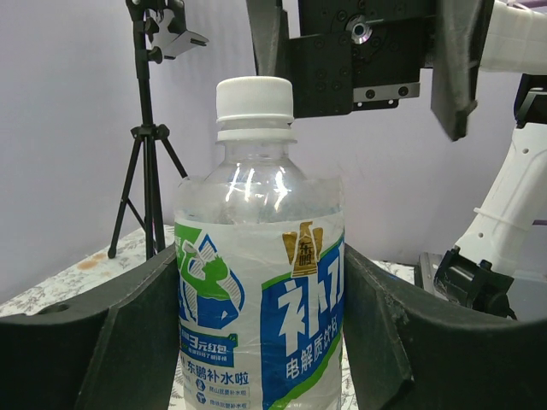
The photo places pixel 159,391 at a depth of 10.4 cm.
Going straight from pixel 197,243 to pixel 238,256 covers 1.4 cm.
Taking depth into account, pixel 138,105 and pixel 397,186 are 69.6 cm apart.
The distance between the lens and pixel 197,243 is 10.5 cm.
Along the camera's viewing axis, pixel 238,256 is 10.2 cm out.
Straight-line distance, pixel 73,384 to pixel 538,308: 76.7 cm.
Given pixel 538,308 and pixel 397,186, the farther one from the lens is pixel 397,186.
